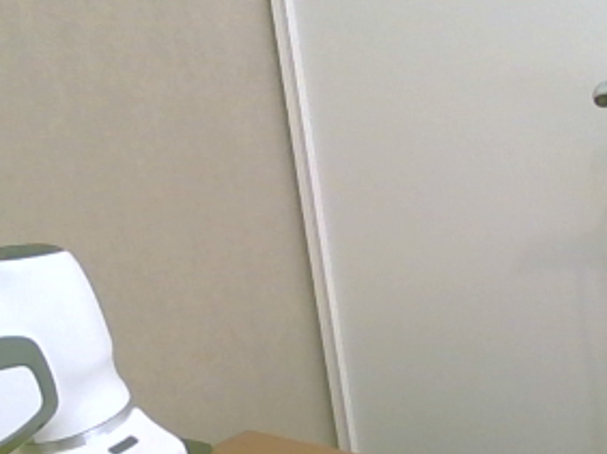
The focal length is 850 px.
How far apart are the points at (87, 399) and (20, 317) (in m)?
0.076
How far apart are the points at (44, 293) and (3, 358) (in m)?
0.057
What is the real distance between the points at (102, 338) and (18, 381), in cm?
7.8
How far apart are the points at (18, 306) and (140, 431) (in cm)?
12.6
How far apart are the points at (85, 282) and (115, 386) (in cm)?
7.9
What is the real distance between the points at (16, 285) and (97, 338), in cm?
6.8
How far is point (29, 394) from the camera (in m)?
0.544
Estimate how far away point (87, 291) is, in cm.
59.7
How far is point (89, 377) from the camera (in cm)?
59.5
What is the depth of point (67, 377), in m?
0.583
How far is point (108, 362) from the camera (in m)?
0.610
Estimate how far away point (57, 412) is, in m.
0.568
